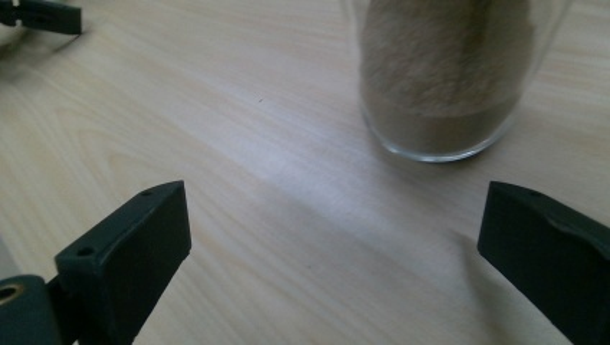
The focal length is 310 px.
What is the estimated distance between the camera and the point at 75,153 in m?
0.21

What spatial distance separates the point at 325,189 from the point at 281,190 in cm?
2.3

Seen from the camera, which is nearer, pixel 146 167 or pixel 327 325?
pixel 327 325

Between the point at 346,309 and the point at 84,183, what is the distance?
0.17 m

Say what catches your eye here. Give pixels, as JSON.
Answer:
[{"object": "jar", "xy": [445, 79]}]

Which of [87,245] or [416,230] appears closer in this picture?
[87,245]

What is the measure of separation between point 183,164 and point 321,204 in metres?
0.09

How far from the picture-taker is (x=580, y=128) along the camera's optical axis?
14.2cm

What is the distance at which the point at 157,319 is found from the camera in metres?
0.14

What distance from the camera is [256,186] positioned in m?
0.16

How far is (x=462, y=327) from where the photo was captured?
0.381 ft

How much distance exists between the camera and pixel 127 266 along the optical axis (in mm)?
65

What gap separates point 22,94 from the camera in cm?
26.4

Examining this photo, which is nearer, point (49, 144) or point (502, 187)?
point (502, 187)

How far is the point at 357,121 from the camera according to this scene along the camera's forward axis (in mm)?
172

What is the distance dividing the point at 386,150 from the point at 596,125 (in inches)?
3.66

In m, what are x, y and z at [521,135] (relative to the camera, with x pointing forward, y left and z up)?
(0.147, -0.103, 0.017)

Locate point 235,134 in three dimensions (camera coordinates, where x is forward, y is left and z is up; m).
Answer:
(0.185, 0.041, 0.022)
